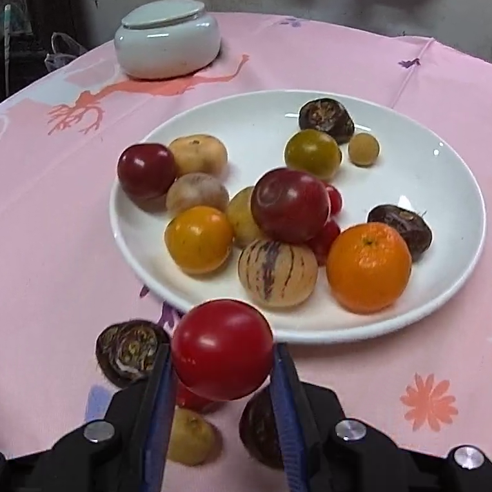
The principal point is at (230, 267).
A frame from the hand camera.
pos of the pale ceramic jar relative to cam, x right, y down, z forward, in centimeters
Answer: (-6.4, -26.1, 41.9)
